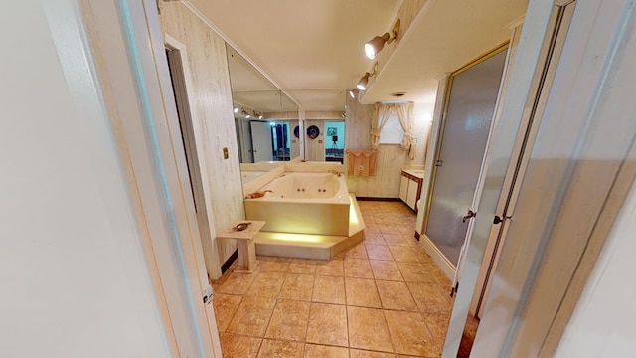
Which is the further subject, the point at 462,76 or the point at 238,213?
the point at 238,213

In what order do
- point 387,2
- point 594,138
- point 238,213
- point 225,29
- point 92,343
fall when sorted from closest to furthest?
point 594,138 < point 92,343 < point 387,2 < point 225,29 < point 238,213

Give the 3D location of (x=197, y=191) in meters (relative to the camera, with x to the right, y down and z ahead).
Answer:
(-1.10, 0.11, 1.72)

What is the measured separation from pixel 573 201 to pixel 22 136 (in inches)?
44.1

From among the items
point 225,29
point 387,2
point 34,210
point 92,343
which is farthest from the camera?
point 225,29

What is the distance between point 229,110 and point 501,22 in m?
2.32

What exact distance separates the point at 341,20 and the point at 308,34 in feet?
1.23

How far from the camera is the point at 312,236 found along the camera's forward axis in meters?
2.44

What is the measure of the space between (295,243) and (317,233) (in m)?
0.33

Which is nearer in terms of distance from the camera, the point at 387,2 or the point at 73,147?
the point at 73,147

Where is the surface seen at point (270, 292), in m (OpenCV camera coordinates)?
(-0.44, 1.06, 1.77)

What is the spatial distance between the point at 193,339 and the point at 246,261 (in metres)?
1.51

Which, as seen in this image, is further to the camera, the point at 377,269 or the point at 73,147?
the point at 377,269

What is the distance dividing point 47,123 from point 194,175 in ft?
4.66

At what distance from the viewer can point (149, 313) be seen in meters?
0.47

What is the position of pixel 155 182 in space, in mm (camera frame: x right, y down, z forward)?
(-382, 8, 444)

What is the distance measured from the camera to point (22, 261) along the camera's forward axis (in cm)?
48

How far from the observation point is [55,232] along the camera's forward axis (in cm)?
44

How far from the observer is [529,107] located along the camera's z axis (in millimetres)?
978

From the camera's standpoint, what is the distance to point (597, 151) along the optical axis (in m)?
0.33

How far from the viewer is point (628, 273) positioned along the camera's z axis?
27 centimetres

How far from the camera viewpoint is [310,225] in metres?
2.46

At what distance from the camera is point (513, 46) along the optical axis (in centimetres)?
119
